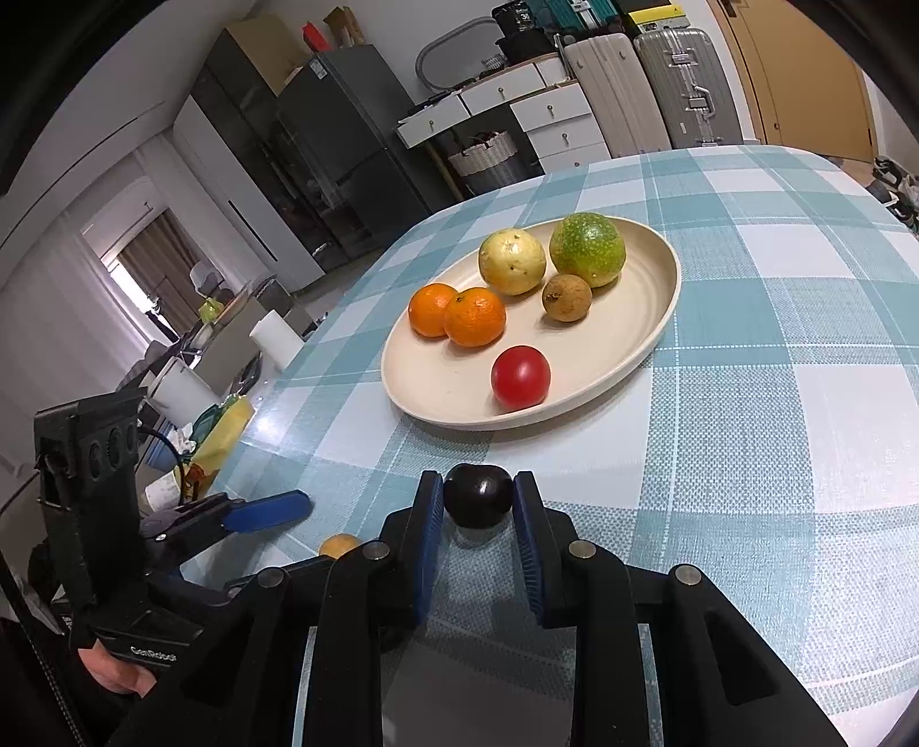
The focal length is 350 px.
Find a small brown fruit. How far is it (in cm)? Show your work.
Position in the image: (566, 296)
Endpoints: (566, 274), (566, 322)
Span in the image = 322 - 274 = 48 px
Real span ≈ 2.7 cm
Distance = focal length × real span / span in the image = 350 × 2.7 / 48 = 19.7 cm
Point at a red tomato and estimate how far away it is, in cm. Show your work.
Position in the image: (521, 374)
Endpoints: (491, 384), (550, 369)
Span in the image = √((550 - 491)² + (384 - 369)²) = 61 px
Real span ≈ 2.8 cm
Distance = focal length × real span / span in the image = 350 × 2.8 / 61 = 16.1 cm
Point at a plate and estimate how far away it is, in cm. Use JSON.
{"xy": [435, 380], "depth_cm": 22.6}
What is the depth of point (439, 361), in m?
0.24
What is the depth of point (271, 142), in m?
1.69
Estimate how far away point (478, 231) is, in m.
0.40
